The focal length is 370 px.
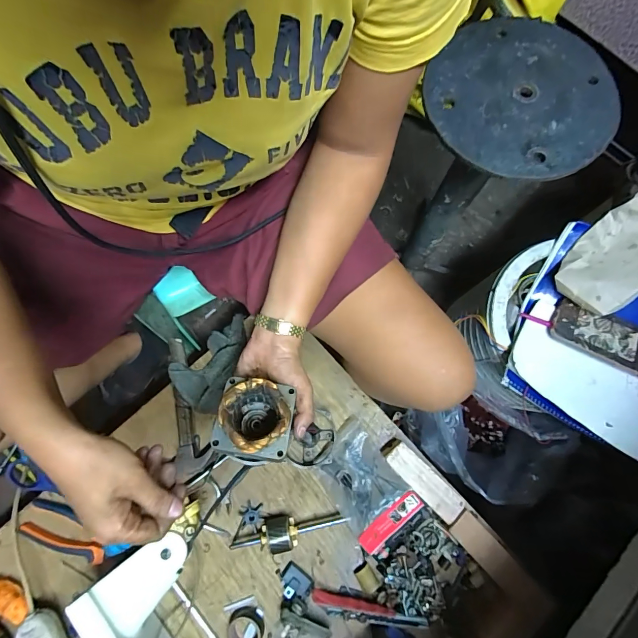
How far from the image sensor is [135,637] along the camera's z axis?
0.453 meters

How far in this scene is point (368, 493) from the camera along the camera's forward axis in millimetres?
521

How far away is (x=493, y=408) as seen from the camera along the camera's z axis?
65.9cm

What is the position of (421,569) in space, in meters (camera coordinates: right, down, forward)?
(0.137, 0.334, 0.490)

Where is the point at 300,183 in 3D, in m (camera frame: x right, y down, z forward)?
(-0.019, -0.144, 0.389)

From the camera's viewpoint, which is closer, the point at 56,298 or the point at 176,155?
the point at 176,155

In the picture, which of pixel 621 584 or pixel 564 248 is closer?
pixel 621 584

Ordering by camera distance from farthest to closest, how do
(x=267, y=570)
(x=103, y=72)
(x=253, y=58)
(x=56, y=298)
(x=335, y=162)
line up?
1. (x=267, y=570)
2. (x=56, y=298)
3. (x=335, y=162)
4. (x=253, y=58)
5. (x=103, y=72)

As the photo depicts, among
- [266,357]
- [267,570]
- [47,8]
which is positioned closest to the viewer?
[47,8]

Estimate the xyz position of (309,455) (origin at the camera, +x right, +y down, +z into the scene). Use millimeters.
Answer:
(-15, 205, 552)

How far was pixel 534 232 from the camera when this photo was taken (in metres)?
1.141

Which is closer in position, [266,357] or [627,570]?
[266,357]

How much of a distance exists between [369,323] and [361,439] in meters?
0.222

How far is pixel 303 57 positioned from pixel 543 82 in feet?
1.120

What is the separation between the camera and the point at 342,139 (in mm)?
351

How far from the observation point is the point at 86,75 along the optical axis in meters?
0.191

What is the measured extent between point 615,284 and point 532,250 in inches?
4.74

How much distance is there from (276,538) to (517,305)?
514 mm

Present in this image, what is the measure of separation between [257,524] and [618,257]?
0.653 m

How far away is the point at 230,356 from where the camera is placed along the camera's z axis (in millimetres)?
550

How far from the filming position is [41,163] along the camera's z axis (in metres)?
0.220

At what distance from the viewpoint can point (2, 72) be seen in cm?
17.3

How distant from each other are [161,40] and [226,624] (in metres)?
0.649
